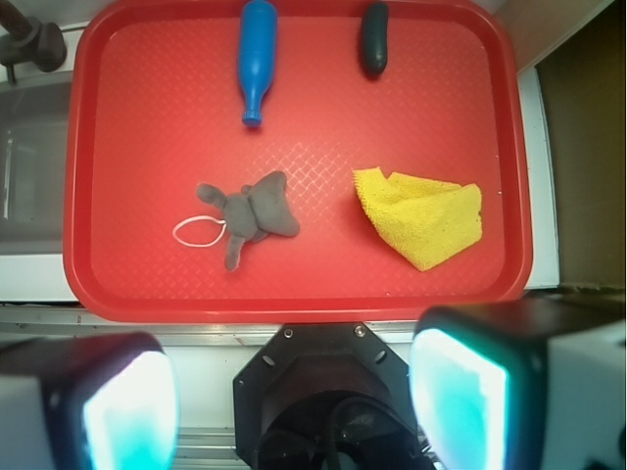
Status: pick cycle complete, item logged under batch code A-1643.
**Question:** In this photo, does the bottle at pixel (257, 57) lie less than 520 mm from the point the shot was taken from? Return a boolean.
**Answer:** True

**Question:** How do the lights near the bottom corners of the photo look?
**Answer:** Overexposed, with a cyan-white glow

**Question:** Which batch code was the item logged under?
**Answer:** A-1643

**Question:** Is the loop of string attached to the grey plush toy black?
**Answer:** No, the loop of string on the grey plush toy is white.

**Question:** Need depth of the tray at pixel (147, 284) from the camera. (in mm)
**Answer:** Seen from the camera, the tray at pixel (147, 284) lies at a depth of 281 mm.

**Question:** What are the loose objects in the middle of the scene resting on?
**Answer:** They are resting on a red tray with a textured surface and rounded corners.

